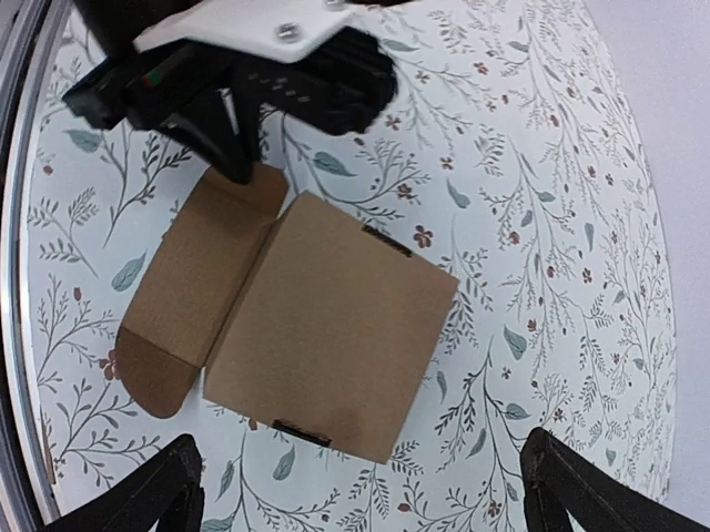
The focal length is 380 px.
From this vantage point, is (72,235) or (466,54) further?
(466,54)

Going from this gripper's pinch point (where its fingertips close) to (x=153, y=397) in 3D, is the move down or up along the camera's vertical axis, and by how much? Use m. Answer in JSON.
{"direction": "down", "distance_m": 0.027}

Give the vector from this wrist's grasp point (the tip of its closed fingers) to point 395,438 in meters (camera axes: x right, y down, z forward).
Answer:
(0.019, 0.038, 0.088)

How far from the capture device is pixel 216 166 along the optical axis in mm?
191

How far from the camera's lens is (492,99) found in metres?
0.326

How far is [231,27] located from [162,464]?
0.122 metres

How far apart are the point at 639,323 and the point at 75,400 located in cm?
55.5

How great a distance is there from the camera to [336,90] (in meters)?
0.099

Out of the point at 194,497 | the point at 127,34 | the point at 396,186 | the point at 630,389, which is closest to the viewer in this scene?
the point at 194,497

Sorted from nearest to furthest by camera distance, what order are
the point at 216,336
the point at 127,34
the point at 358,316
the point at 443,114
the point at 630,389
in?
the point at 127,34 < the point at 358,316 < the point at 216,336 < the point at 443,114 < the point at 630,389

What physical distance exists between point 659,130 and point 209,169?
589 millimetres

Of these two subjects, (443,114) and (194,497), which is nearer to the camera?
(194,497)

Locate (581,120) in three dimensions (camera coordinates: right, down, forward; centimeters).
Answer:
(27.3, -17.4, 38.1)

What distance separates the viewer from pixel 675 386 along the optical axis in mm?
400

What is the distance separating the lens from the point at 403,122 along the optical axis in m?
0.285

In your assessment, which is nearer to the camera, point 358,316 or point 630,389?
point 358,316

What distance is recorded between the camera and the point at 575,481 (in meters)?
0.064

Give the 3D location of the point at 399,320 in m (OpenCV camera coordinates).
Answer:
(0.022, 0.029, 0.191)

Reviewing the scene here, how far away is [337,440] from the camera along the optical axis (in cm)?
17.1

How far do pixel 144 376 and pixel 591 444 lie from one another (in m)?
0.416

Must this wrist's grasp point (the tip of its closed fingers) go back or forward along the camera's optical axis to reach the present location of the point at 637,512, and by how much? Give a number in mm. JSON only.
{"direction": "back", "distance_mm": 46}

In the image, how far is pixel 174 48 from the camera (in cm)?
11.6

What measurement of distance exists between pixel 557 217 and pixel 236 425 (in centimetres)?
33.0

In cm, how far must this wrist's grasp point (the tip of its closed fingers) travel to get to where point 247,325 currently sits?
9.1

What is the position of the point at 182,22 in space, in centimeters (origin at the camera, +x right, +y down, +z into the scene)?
(-5.8, -8.0, 9.8)

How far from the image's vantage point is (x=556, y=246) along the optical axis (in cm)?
32.6

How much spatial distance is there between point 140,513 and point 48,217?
0.214 meters
